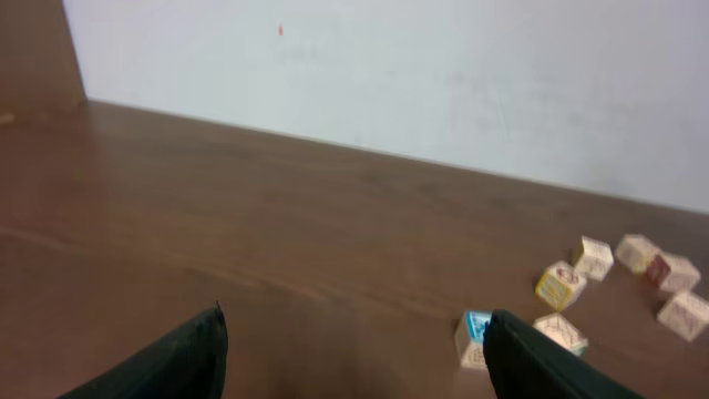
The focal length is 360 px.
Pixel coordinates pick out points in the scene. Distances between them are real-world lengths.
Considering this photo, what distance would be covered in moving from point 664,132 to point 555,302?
1.241ft

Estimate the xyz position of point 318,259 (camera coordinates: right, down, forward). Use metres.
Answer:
(-0.039, 0.061, 0.367)

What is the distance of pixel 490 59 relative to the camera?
518 mm

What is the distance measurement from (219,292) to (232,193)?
16.6cm

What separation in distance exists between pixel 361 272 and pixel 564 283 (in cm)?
19.5

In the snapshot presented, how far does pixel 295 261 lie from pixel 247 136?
31.4cm

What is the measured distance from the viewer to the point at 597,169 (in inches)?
22.57

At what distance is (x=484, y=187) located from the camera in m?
0.557

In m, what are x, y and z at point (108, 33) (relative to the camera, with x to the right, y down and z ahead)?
(-0.404, -0.271, 0.578)

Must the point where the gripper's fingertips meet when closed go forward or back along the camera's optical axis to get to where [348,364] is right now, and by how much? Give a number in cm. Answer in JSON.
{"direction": "forward", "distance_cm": 17.8}

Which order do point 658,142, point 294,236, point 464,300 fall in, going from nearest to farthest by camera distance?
point 464,300 < point 294,236 < point 658,142

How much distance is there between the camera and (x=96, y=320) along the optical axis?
273 mm

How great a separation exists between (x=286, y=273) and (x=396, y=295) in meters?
0.107

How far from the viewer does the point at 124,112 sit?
0.617 metres

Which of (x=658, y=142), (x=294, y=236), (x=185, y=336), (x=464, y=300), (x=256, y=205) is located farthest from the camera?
(x=658, y=142)

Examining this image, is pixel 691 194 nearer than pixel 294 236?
No

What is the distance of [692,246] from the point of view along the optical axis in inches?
19.45

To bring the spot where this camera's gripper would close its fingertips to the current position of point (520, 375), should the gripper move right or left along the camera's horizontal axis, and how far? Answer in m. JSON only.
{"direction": "right", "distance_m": 0.037}

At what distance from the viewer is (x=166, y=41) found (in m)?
0.572

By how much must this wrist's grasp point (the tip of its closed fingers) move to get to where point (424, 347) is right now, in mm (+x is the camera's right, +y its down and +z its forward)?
(57, 87, 200)

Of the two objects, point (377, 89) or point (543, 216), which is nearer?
point (543, 216)

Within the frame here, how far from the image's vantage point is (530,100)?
538mm

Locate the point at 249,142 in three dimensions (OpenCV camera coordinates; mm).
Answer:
(-174, -94, 583)

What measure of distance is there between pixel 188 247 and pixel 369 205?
0.716 feet

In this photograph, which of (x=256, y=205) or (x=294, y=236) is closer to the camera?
(x=294, y=236)

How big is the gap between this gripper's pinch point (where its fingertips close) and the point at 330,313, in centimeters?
22.7

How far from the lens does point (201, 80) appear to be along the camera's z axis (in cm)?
59.7
